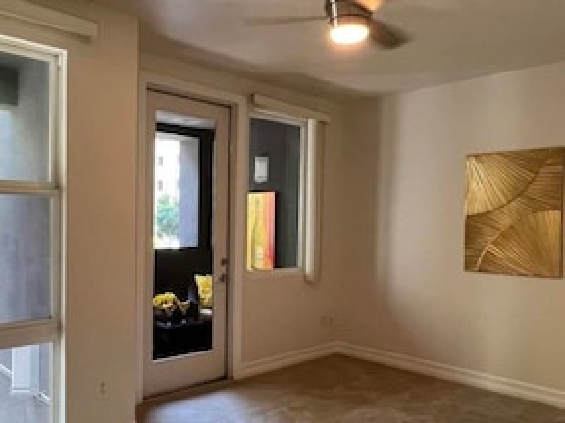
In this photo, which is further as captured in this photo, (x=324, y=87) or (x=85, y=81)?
(x=324, y=87)

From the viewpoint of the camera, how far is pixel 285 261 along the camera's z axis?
5201mm

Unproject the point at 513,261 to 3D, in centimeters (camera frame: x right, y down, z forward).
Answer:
(175, 40, 436)

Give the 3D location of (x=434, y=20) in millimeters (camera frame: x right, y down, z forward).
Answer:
(854, -1083, 3286)

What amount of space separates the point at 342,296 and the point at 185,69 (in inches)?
107

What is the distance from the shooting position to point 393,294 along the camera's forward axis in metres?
5.14

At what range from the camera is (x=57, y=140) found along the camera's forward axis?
9.73ft

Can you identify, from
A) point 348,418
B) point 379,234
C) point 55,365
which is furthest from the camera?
point 379,234

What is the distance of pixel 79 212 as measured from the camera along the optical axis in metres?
3.00

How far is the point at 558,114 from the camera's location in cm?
420

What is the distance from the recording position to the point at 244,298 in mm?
4631

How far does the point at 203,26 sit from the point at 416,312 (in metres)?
3.05

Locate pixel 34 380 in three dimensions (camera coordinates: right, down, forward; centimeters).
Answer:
(-138, 94, 295)

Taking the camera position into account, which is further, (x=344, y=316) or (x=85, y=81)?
(x=344, y=316)

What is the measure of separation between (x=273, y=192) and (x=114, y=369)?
7.94 feet

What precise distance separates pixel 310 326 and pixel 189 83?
2.54 metres

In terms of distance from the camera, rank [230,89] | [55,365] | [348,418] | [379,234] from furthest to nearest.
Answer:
[379,234] → [230,89] → [348,418] → [55,365]

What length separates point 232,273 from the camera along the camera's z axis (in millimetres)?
4550

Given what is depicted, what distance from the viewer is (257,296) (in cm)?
477

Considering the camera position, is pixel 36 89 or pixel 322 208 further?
pixel 322 208

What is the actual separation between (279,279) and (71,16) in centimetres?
287

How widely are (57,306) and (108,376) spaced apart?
0.53m

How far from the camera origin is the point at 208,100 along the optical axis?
4374mm
